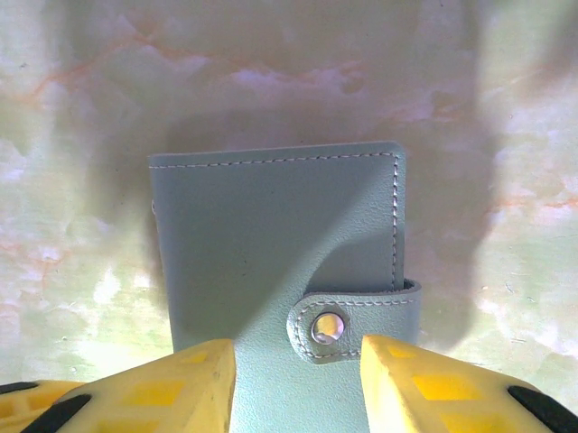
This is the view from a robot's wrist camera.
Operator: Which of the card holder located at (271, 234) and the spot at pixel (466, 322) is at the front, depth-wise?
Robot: Should be the card holder located at (271, 234).
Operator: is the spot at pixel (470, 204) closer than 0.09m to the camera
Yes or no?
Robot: No
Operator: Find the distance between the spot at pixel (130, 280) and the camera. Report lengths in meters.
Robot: The depth is 0.129m.
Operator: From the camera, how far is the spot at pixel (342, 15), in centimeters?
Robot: Approximately 10.6cm.
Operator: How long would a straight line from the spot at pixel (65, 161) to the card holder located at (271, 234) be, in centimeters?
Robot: About 7.8cm apart.
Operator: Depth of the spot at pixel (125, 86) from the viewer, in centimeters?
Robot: 11.4cm, roughly.
